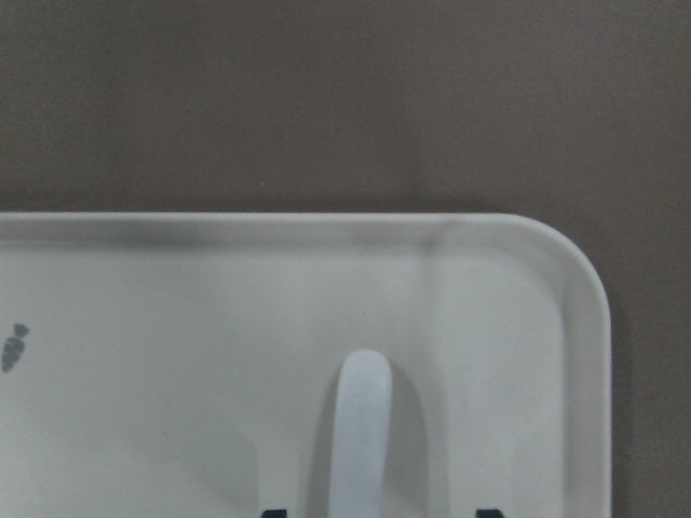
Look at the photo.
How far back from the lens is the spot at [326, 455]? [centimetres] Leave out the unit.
16.3
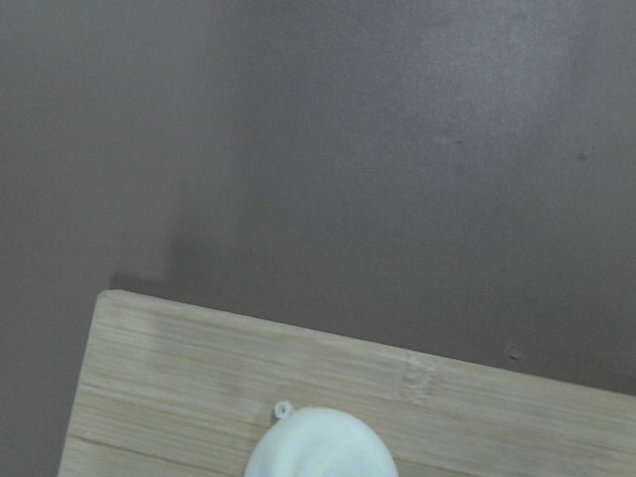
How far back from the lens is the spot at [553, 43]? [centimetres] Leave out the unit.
21.7
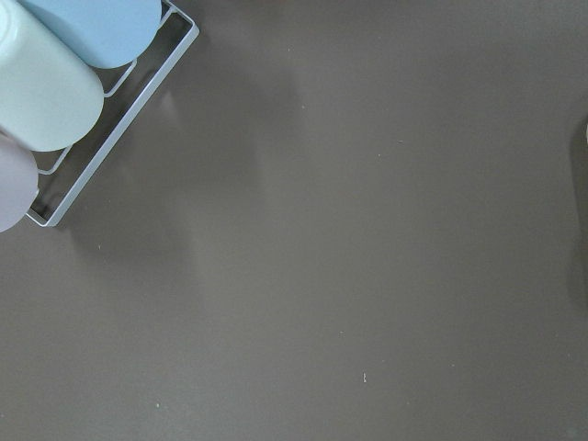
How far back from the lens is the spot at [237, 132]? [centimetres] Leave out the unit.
37.9
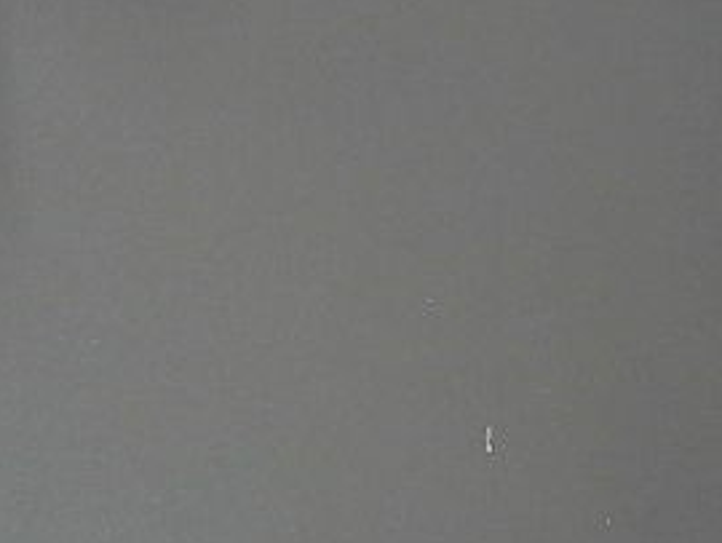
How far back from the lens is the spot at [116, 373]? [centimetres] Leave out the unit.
36.7
